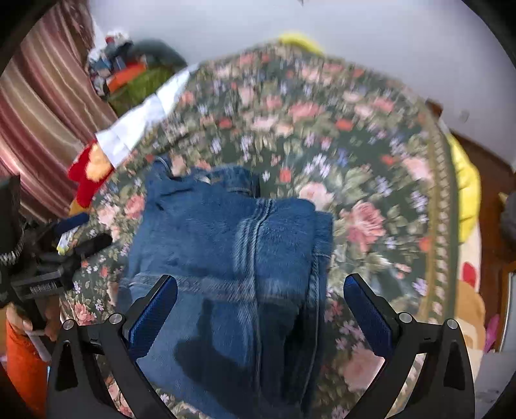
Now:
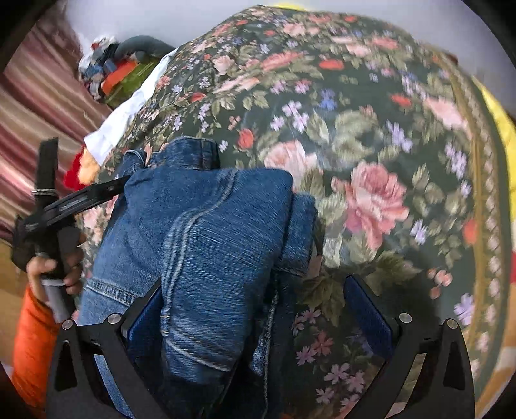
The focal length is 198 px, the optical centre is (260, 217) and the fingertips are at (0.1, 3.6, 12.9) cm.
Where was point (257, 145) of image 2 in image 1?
[294, 181]
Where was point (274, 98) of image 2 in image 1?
[307, 148]
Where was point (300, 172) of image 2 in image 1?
[322, 204]
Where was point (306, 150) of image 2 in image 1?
[327, 190]
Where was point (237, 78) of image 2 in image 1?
[270, 119]
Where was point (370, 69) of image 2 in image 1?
[370, 132]
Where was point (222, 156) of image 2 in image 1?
[264, 185]
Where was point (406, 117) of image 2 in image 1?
[389, 172]
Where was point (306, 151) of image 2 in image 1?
[327, 191]
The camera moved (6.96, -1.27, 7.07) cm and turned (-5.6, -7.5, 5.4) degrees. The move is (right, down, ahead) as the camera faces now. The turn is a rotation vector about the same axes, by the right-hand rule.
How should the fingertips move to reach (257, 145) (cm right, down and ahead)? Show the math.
Same point in image 1: (294, 181)
Lens distortion: small
Without the rotation = (294, 181) rotated by (5.6, 7.5, -5.4) degrees = (318, 155)
Disparity in x = 318 - 257 = 61 px
Pixels from centre = 318 - 260 = 58 px
Depth = (focal length × move right - pixels from centre × move ahead) / disparity = (198 × 6.96 - 58 × 7.07) / 61 = (1378.08 - 410.06) / 61 = 968.02 / 61 = 15.9 cm
Right of the camera ≈ -0.2 cm
Down from the camera ≈ -6.0 cm
From the fingertips = (right, down, depth) - fingertips = (-0.2, -6.0, 15.9) - (0.1, 3.6, 12.9) = (-0.3, -9.6, 3.0) cm
Between the fingers? no
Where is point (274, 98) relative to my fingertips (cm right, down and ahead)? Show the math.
Same point in image 1: (307, 148)
Lens distortion: large, but it has little effect on this depth
Without the rotation = (307, 148) rotated by (5.6, 7.5, -5.4) degrees = (330, 116)
Disparity in x = 330 - 274 = 56 px
Pixels from centre = 330 - 260 = 70 px
Depth = (focal length × move right - pixels from centre × move ahead) / disparity = (198 × 6.96 - 70 × 7.07) / 56 = (1378.08 - 494.9) / 56 = 883.18 / 56 = 15.8 cm
Right of the camera ≈ 1.3 cm
Down from the camera ≈ -10.9 cm
From the fingertips = (right, down, depth) - fingertips = (1.3, -10.9, 15.8) - (0.1, 3.6, 12.9) = (1.2, -14.5, 2.9) cm
Between the fingers? no
